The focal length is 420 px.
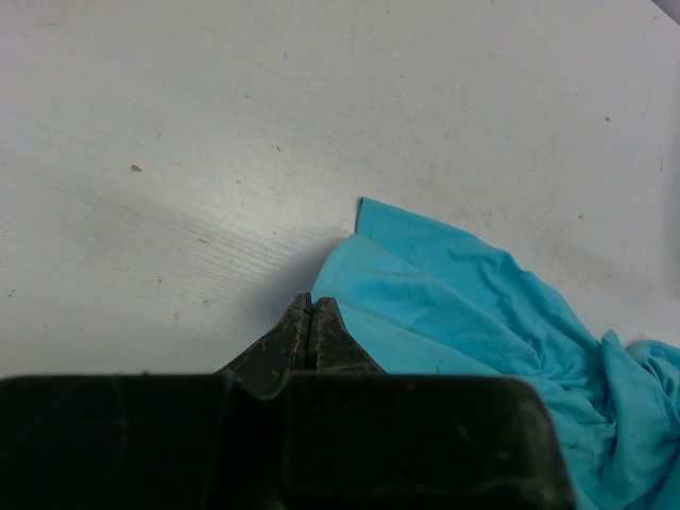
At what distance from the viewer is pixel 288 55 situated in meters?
0.342

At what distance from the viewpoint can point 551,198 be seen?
44.9 cm

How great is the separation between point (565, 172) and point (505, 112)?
0.102 metres

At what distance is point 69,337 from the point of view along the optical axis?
262mm

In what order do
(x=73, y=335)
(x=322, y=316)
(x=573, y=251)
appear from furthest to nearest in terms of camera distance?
1. (x=573, y=251)
2. (x=73, y=335)
3. (x=322, y=316)

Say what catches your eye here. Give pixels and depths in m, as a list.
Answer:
- teal t-shirt [468,308]: 0.352 m

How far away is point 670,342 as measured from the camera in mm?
507

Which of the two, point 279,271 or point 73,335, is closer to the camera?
point 73,335

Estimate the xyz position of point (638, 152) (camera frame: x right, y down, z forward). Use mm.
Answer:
(386, -134, 520)

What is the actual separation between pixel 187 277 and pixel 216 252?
1.07 inches

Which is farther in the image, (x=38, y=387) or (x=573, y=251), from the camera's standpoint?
(x=573, y=251)

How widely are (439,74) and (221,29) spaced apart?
0.208m

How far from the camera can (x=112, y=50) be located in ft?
0.947

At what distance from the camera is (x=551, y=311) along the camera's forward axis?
40.3 centimetres

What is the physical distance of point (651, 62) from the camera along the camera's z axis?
553 millimetres

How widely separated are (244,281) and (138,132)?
0.128 metres

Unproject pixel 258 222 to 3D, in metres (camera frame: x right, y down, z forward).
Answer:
(-0.056, -0.028, 0.318)

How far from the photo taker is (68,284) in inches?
10.42
